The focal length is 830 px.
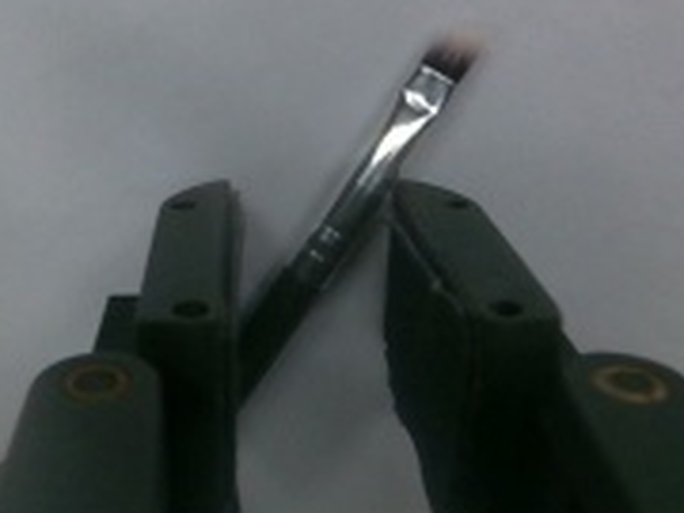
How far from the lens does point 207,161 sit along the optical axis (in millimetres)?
107

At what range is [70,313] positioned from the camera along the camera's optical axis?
0.11 metres

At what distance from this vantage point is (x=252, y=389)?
11.3cm

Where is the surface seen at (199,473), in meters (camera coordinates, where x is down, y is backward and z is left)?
(0.019, -0.073, 0.013)

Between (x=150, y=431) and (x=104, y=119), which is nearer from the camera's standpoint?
(x=150, y=431)

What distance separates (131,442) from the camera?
6.0 cm

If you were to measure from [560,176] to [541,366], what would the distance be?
1.76 inches

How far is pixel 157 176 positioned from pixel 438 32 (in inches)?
1.60

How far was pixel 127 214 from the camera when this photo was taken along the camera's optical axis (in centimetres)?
10.7

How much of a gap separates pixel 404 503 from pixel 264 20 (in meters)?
0.07

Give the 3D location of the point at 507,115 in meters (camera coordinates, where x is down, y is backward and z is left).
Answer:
(-0.018, -0.109, -0.021)

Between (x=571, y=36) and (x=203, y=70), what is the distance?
0.05 meters

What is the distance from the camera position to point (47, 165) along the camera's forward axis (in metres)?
0.10

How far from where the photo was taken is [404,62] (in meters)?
0.11

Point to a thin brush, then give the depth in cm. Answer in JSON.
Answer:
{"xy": [366, 176], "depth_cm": 10.9}

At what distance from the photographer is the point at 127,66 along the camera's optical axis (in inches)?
4.05
